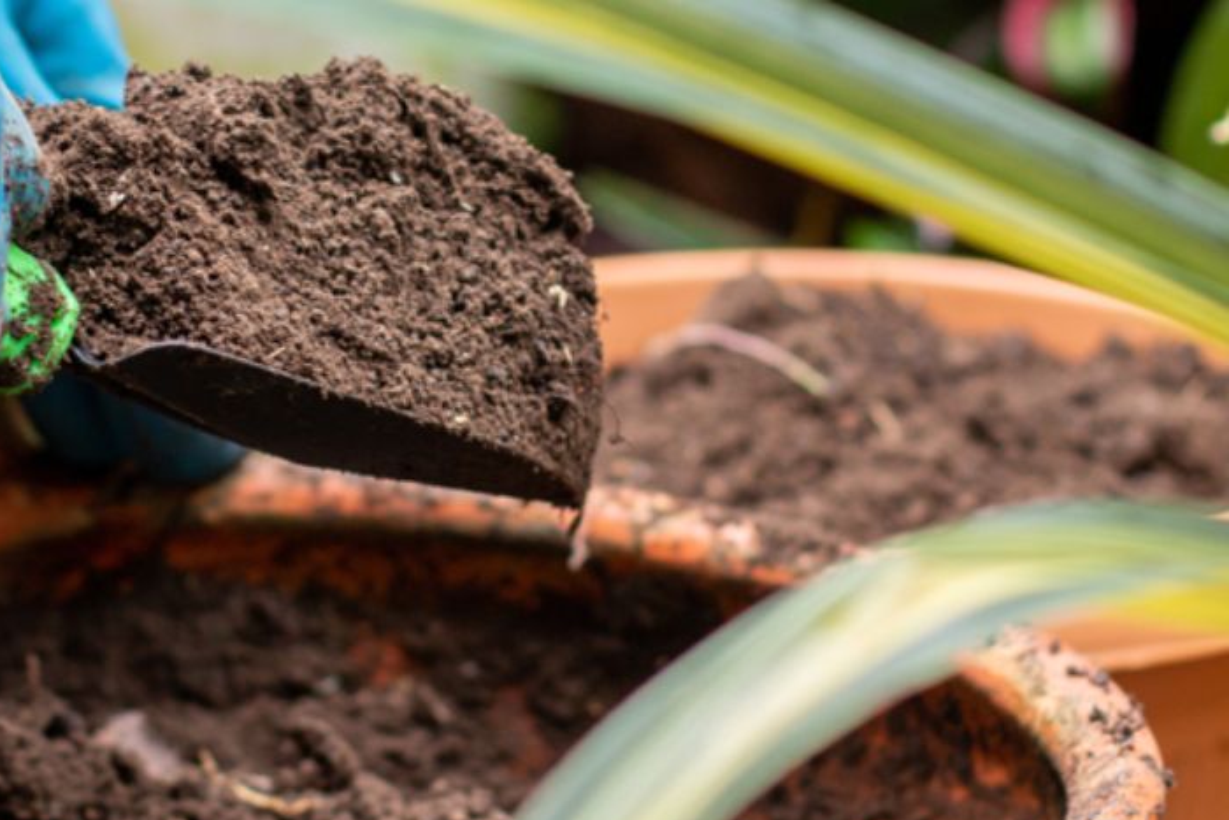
Question: For this image, determine the depth of the hand trowel.
Answer: 74.8 cm

Question: the depth at the small twig in soil at (748,350)?
Answer: 118.6 cm

Question: Along whichever side is longest, how long is the small twig in soil at (748,350)?
Answer: 6.3 cm

